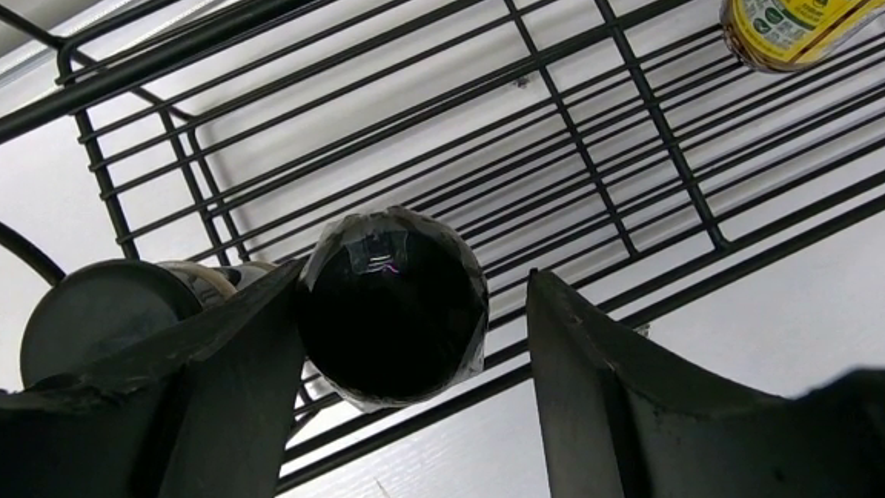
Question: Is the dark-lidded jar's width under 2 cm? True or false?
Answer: False.

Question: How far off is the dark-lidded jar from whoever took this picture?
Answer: 12.1 cm.

